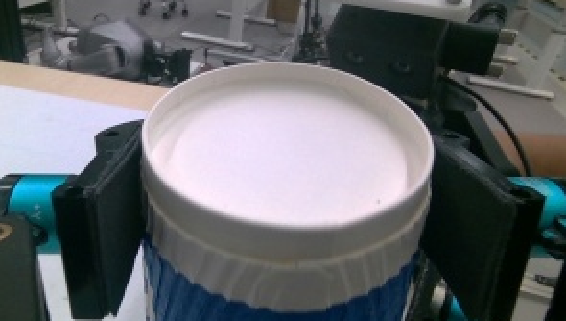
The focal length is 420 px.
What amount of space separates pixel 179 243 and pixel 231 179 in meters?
0.016

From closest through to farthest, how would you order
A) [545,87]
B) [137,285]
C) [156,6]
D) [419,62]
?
[419,62]
[137,285]
[545,87]
[156,6]

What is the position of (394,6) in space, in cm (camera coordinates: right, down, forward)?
(3.6, -5.1, 14.0)

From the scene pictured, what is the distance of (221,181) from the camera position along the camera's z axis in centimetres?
8.2

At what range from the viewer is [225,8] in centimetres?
344.9

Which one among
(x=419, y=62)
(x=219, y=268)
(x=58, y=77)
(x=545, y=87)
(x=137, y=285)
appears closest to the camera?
(x=219, y=268)

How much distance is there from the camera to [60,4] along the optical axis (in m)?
2.319

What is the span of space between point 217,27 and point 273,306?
3.067 meters

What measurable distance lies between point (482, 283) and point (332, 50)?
0.106 metres

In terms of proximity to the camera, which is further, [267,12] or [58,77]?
[267,12]

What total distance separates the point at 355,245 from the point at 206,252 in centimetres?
2.6

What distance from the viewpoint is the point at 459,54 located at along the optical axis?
0.161 meters

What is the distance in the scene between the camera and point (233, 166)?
0.279 feet

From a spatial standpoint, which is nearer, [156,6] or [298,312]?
[298,312]

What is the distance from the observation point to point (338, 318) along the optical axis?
77mm

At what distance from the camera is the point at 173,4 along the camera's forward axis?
315.7 centimetres

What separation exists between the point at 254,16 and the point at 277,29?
0.256 m

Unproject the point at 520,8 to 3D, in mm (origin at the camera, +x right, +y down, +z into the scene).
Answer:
(1798, -1159, 3317)

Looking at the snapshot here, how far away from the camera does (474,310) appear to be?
0.277 feet

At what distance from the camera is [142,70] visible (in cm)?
185.6

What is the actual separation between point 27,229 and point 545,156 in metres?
0.283

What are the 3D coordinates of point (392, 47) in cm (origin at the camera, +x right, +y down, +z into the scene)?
(3.8, -4.0, 15.1)

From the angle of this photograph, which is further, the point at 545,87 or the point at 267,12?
the point at 267,12
